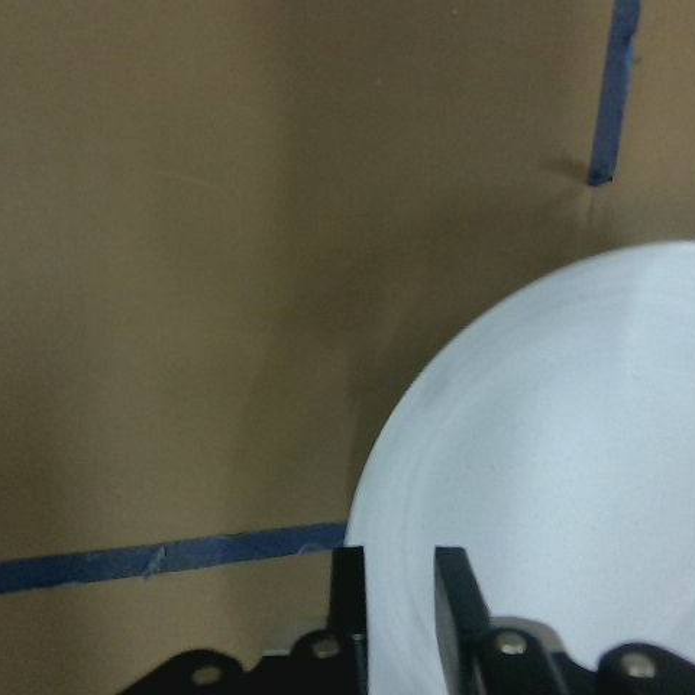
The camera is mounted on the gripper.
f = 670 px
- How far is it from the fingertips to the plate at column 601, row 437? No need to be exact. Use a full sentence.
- The gap from the gripper tips to the plate is around 11 cm.
